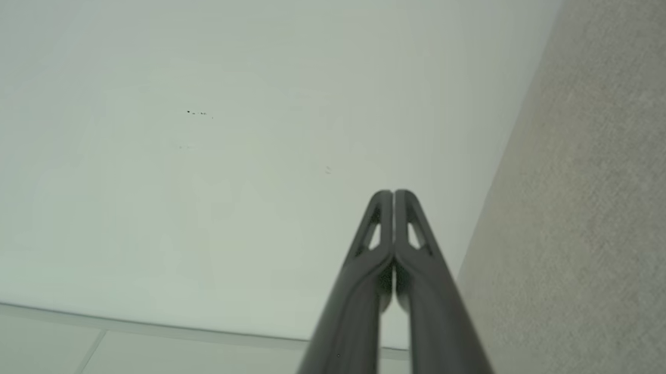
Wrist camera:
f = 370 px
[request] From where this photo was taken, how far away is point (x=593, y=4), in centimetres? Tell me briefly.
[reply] Point (x=593, y=4) is at a depth of 23.9 cm.
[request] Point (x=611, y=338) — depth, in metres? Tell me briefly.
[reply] Point (x=611, y=338) lies at roughly 0.185 m from the camera.
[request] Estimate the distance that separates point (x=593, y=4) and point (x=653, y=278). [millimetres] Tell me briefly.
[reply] From point (x=593, y=4) to point (x=653, y=278) it is 198 mm.
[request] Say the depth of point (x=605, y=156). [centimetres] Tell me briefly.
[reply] Point (x=605, y=156) has a depth from the camera of 20.8 cm.
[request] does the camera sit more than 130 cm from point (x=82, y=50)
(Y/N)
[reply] N.
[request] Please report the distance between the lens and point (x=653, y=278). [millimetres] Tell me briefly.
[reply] The distance between the lens and point (x=653, y=278) is 161 mm.
